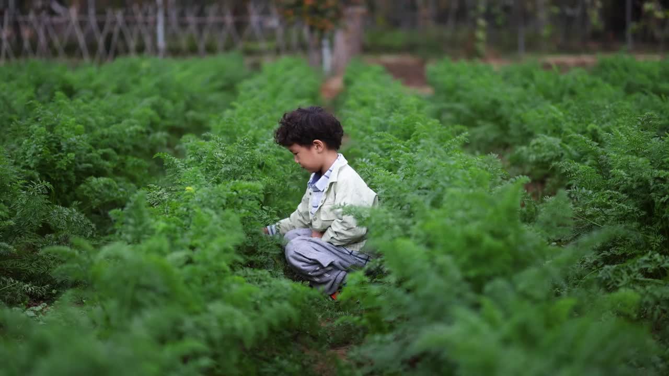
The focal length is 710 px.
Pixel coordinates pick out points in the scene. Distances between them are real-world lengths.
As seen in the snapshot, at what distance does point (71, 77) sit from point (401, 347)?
9327 millimetres

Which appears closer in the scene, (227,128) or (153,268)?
(153,268)

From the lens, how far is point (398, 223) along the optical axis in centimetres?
463

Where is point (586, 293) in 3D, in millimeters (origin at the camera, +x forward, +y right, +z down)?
(5059, 1790, 748)

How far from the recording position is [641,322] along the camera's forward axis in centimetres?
488

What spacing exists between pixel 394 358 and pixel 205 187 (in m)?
2.03

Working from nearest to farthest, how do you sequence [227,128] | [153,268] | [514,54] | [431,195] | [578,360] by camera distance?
1. [578,360]
2. [153,268]
3. [431,195]
4. [227,128]
5. [514,54]

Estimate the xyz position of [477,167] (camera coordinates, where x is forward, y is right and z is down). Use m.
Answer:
(5.48, 1.10, -0.15)

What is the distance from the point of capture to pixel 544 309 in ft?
11.7

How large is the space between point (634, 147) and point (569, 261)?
7.92 feet

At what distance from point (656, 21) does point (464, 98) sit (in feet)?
42.9

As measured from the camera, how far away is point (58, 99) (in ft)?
28.6

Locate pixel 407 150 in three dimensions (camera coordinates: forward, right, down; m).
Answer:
(6.43, 0.66, -0.34)

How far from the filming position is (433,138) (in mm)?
6828

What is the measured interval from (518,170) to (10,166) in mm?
5843

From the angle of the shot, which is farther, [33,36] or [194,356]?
[33,36]

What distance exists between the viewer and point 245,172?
607 cm

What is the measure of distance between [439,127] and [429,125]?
11cm

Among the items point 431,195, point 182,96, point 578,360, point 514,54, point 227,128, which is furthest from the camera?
point 514,54

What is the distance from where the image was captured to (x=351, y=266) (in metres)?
5.65

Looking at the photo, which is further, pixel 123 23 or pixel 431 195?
pixel 123 23

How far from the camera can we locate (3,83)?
1045 centimetres

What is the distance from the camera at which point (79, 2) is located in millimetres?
26922
